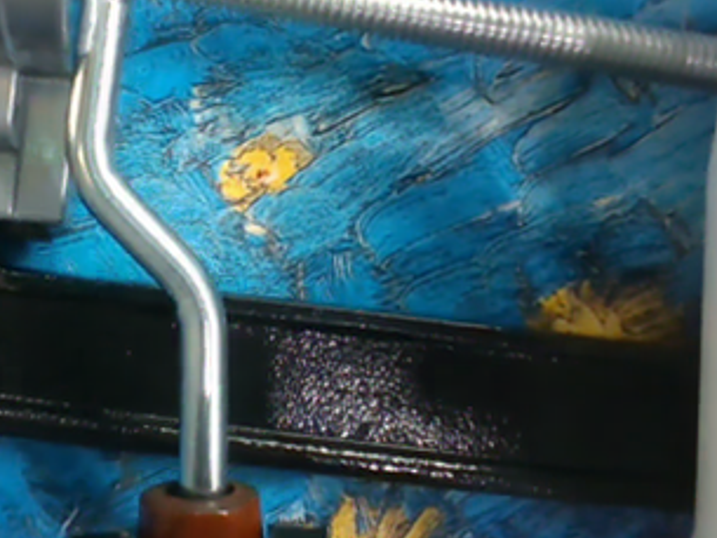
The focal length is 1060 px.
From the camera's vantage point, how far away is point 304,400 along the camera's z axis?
0.928 ft

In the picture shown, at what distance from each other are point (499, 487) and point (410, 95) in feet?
0.360

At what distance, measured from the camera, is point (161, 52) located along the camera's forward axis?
11.41 inches

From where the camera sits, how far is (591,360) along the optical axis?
298 mm

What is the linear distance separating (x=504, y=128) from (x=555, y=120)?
0.048 ft

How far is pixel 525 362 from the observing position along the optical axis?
0.295 meters

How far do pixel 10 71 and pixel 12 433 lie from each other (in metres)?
0.095

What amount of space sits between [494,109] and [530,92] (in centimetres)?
1.1

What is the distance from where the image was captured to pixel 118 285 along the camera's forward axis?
275 millimetres

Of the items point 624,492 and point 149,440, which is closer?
point 149,440

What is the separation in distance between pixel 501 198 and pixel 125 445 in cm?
12.4

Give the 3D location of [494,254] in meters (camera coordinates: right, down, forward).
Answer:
(0.037, -0.004, 0.304)

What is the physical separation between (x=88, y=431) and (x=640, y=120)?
0.175m

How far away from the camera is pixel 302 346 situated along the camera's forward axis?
28.4 centimetres

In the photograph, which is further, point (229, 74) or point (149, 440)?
point (229, 74)

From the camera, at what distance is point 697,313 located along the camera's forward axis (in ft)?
1.022

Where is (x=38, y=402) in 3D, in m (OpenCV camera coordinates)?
(-0.083, 0.035, 0.268)

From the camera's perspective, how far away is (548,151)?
307 millimetres

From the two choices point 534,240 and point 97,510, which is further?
point 534,240

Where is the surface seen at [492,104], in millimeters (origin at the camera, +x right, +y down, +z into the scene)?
(37, -46, 305)

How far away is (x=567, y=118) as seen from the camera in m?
0.309
